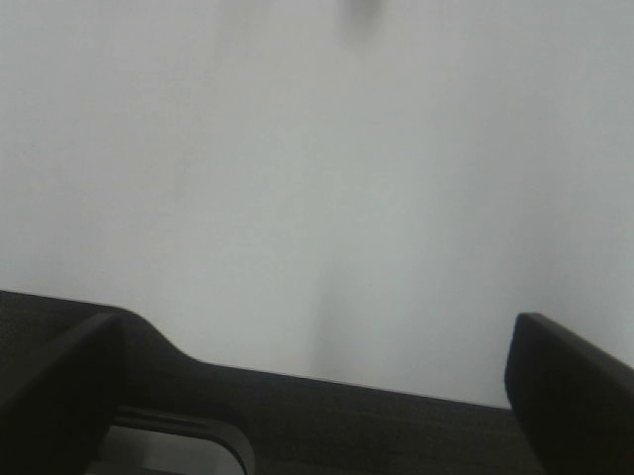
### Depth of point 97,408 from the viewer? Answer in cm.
It's roughly 9.9 cm from the lens.

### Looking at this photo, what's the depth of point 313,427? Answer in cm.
Approximately 28.4 cm.

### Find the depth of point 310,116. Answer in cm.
Roughly 32.4 cm.

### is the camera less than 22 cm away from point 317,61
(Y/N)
N

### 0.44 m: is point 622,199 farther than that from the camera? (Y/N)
N

